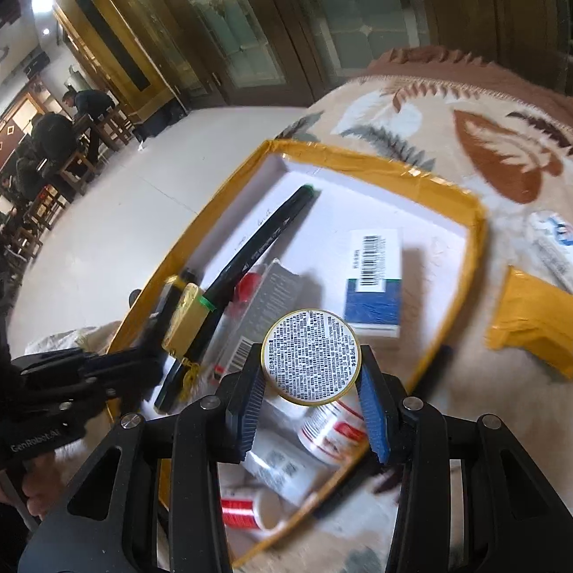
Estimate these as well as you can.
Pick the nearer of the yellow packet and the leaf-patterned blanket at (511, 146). yellow packet
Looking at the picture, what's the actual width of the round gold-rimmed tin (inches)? 1.6
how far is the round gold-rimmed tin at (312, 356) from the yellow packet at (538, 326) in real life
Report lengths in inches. 5.5
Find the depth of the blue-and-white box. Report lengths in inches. 6.4
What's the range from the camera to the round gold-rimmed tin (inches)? 4.3
